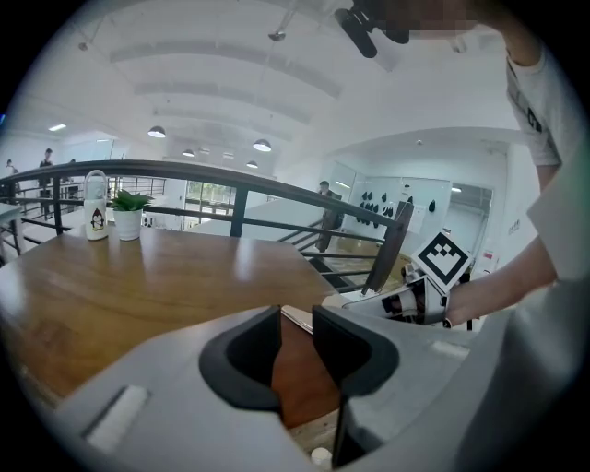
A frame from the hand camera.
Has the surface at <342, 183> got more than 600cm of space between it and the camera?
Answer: no
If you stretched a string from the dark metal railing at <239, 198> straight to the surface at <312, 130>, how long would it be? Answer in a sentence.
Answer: The distance is about 380cm.
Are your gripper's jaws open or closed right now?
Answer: They are open.
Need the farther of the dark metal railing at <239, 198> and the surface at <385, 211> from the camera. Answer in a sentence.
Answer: The surface at <385, 211> is farther.
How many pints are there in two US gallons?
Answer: 16 pints
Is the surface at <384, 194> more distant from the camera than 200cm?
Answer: yes
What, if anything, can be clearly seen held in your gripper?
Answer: Nothing can clearly be seen held between the black fingers.
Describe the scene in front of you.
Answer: A brown wooden table stands beside a dark railing in a bright, white room with hanging lamps. A green plant in a white pot and a white bottle are at the far side of the table. A person's arm is on the right near a device with a black-and-white square marker, and other people are in the background.
